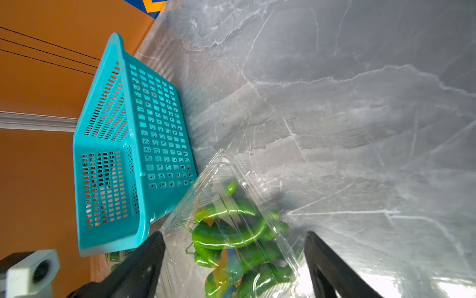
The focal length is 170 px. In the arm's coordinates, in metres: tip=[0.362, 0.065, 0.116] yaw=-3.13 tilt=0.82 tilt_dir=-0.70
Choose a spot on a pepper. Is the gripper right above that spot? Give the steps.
Pepper: pixel (255, 284)
Where the gripper would land: (297, 200)
Error right in the picture ≈ -0.032 m
Error up in the picture ≈ -0.078 m
Picture right, in the arm's axes = (cos(yaw), sin(yaw)) = (cos(-3.13), sin(-3.13)) = (-1.000, -0.012)
Picture up, in the arm's axes = (-sin(yaw), cos(yaw)) = (0.012, -1.000)
Move = error right · picture right + error up · picture up = -0.032 · (-1.000, -0.012) + (-0.078) · (0.012, -1.000) = (0.031, 0.078) m
Goal = tip + move = (0.362, 0.065) + (0.031, 0.078) = (0.393, 0.143) m
Length of the move = √(0.031² + 0.078²) = 0.084 m
Lined up (within 0.02 m)? 0.084 ≥ 0.02, so no
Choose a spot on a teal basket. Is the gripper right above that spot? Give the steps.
Teal basket: pixel (136, 172)
Where the gripper would land: (297, 200)
Error right in the picture ≈ -0.144 m
Error up in the picture ≈ 0.026 m
Picture right, in the arm's axes = (cos(yaw), sin(yaw)) = (cos(-3.13), sin(-3.13)) = (-1.000, -0.012)
Picture up, in the arm's axes = (-sin(yaw), cos(yaw)) = (0.012, -1.000)
Move = error right · picture right + error up · picture up = -0.144 · (-1.000, -0.012) + 0.026 · (0.012, -1.000) = (0.144, -0.024) m
Goal = tip + move = (0.362, 0.065) + (0.144, -0.024) = (0.506, 0.041) m
Length of the move = √(0.144² + (-0.024)²) = 0.146 m
Lined up (within 0.02 m)? 0.146 ≥ 0.02, so no
